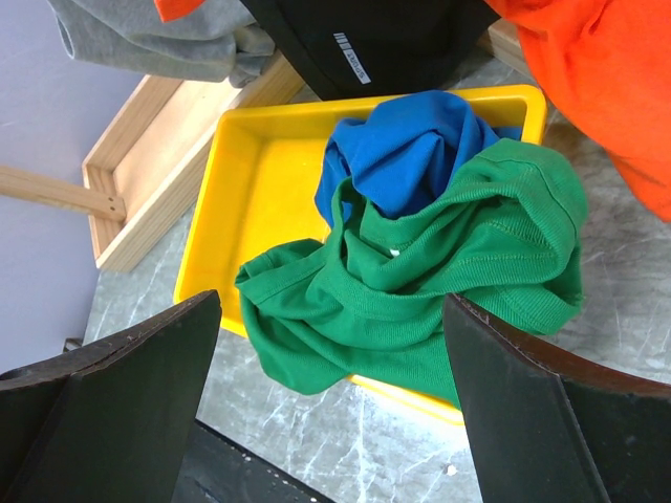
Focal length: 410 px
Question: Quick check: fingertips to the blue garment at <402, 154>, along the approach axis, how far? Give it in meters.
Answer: 0.18 m.

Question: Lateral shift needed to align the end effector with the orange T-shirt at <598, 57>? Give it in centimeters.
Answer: Looks like 17 cm right.

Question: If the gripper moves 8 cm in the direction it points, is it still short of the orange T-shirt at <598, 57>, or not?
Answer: yes

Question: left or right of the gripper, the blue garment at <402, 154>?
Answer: Going by the photo, right.

